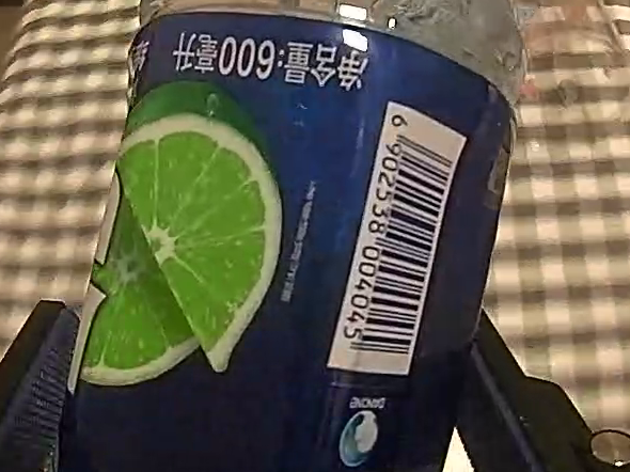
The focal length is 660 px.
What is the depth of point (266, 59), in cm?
8.9
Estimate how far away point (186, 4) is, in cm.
9.8
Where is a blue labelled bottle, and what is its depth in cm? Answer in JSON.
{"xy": [300, 223], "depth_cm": 8.4}
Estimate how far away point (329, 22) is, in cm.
8.9
